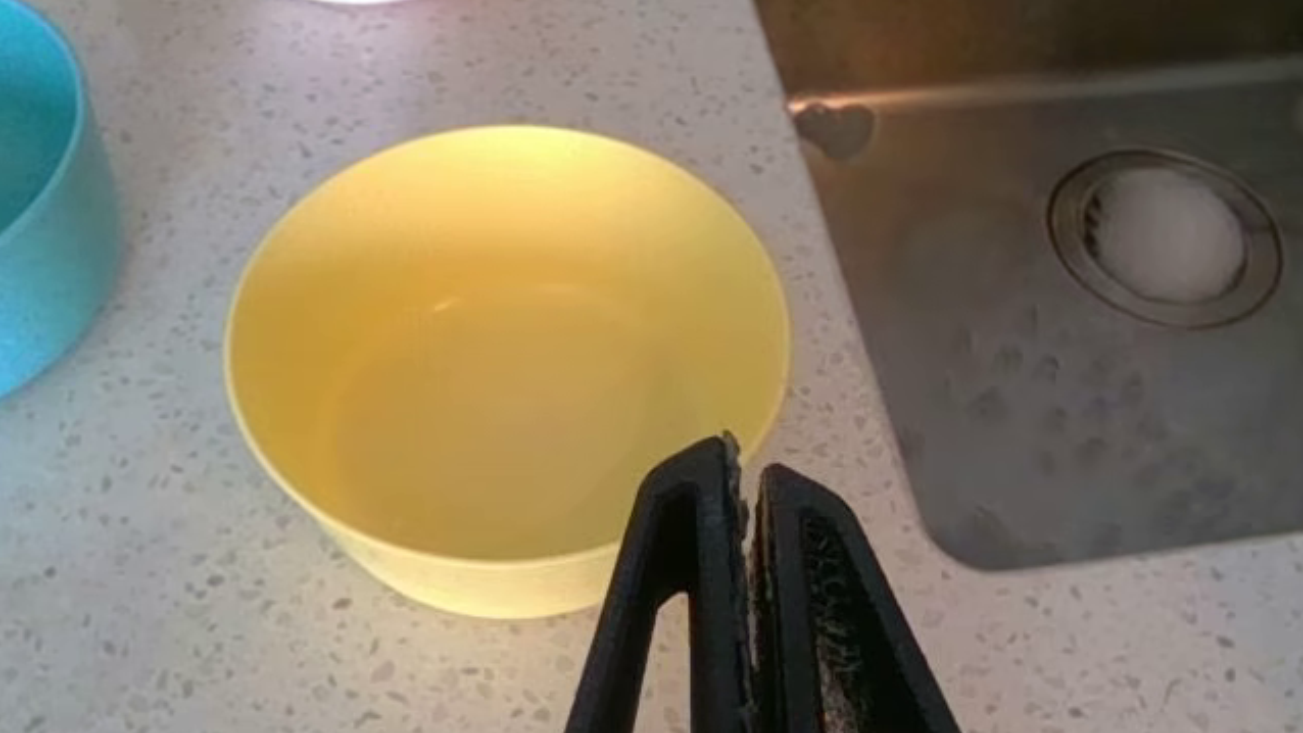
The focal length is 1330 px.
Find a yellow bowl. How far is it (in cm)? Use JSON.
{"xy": [509, 358], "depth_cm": 33.3}
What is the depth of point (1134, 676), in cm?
29.5
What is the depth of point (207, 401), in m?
0.330
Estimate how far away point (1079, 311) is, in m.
0.604
